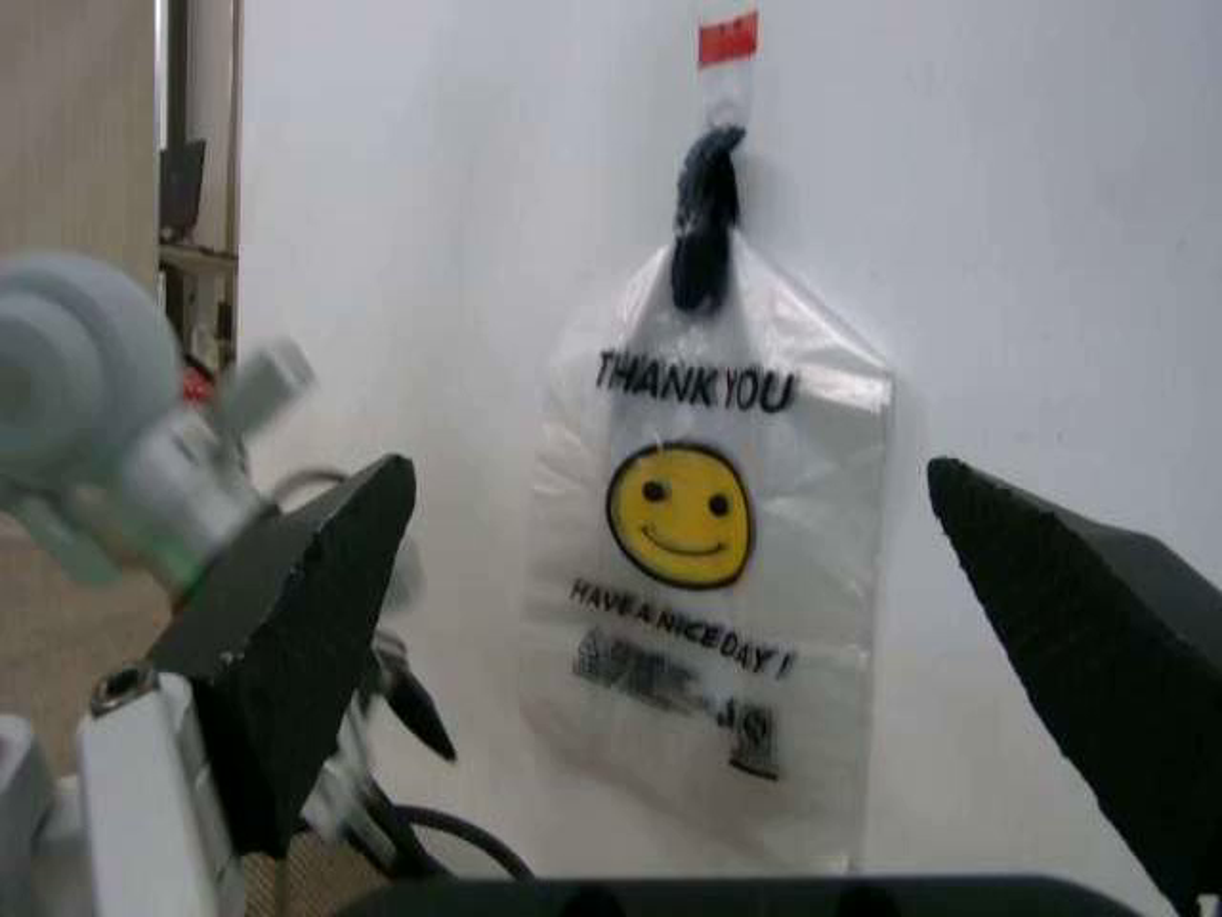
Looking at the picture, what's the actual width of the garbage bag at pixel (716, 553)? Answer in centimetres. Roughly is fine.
The breadth of the garbage bag at pixel (716, 553) is about 29 cm.
